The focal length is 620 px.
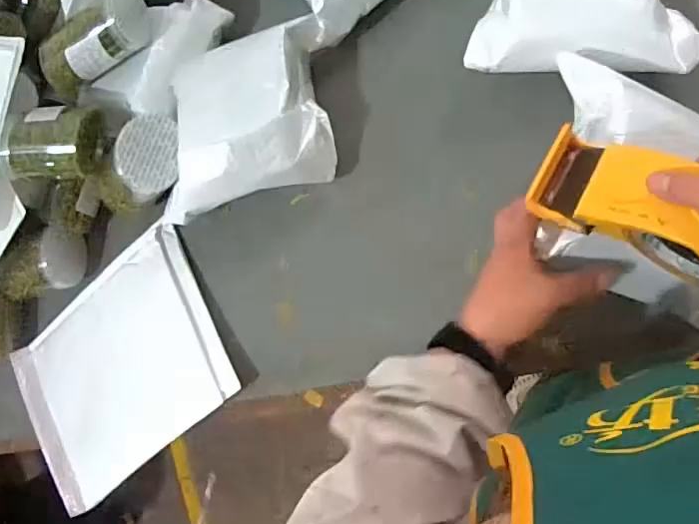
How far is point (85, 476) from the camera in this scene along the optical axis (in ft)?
2.408

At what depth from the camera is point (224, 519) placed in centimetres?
140.8

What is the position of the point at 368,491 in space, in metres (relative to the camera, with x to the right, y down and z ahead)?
(0.007, 0.140, 0.363)

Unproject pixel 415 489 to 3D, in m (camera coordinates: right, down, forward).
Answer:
(0.036, 0.140, 0.362)

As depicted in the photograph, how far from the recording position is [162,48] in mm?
676

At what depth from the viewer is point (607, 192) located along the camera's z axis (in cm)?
38.1

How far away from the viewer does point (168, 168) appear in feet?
2.121

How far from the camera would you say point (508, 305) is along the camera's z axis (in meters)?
0.427

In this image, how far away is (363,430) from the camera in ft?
1.316

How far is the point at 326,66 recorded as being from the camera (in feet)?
2.253

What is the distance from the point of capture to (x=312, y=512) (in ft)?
1.199
